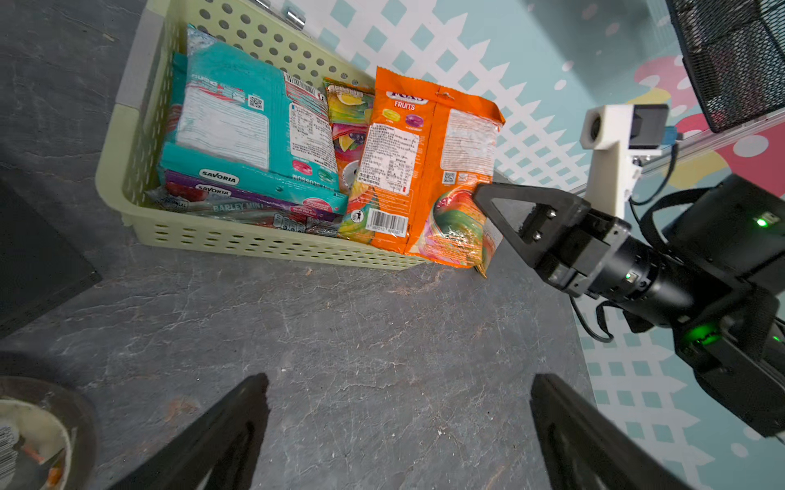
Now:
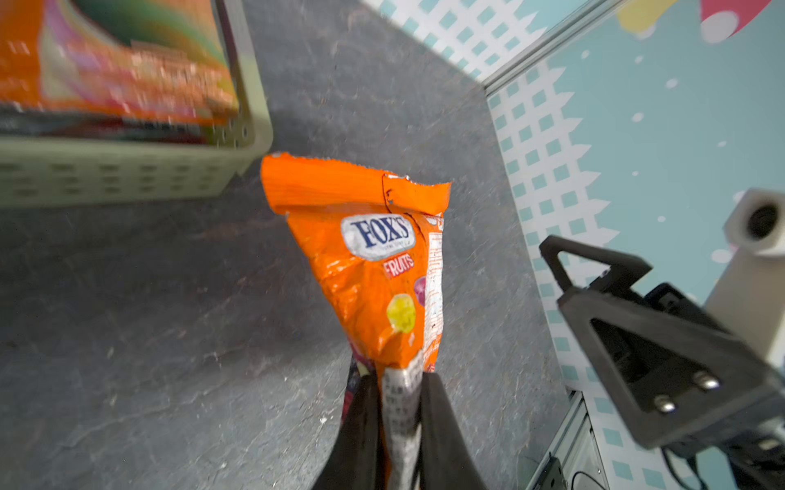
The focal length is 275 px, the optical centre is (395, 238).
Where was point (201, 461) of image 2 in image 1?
[385, 426]
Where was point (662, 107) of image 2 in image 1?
hidden
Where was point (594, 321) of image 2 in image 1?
moved
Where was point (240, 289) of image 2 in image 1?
[407, 328]
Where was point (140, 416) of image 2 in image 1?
[365, 386]
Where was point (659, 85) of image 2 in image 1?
hidden
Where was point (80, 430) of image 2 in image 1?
[347, 382]
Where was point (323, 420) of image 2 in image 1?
[440, 433]
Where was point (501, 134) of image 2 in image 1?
hidden
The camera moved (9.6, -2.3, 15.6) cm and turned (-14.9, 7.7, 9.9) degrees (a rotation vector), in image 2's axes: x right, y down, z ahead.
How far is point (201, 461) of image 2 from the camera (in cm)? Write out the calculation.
Match in image 1: (385, 426)
Lens distortion: small, but non-square pixels can throw off triangulation
Estimated depth ≈ 17.4 cm
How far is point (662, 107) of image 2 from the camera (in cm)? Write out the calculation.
Match in image 1: hidden, so can't triangulate
Estimated depth ≈ 50.4 cm
